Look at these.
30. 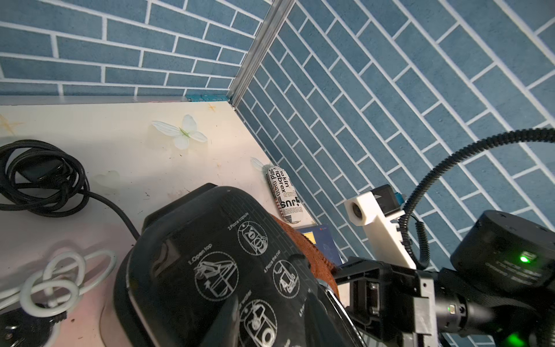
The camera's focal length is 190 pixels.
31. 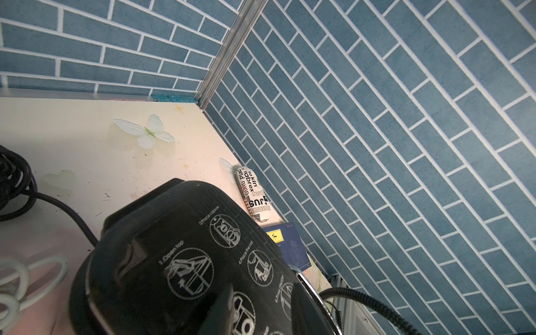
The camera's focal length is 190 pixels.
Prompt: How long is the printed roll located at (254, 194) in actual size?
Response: 153 millimetres.

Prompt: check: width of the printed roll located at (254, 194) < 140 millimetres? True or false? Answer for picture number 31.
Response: True.

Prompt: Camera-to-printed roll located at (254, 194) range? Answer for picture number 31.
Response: 496 millimetres.

